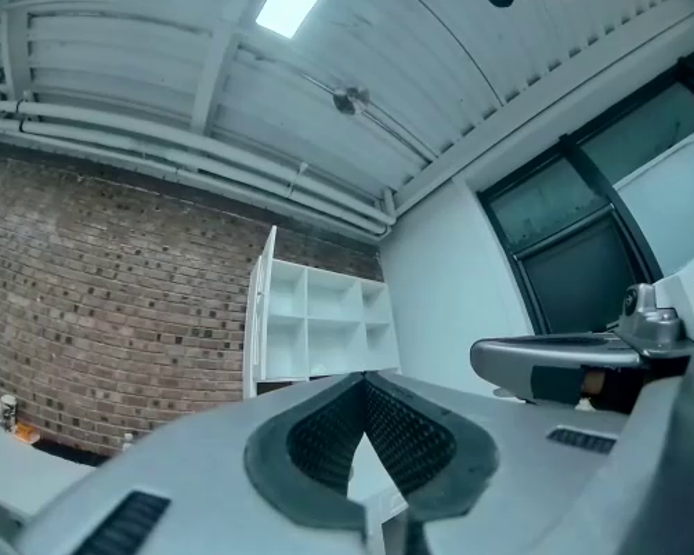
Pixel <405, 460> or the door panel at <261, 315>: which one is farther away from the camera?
the door panel at <261, 315>

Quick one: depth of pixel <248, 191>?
1.38 metres

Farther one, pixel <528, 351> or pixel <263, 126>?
pixel <263, 126>

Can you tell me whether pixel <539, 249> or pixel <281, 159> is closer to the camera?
pixel <539, 249>

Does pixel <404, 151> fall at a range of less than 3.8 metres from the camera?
yes

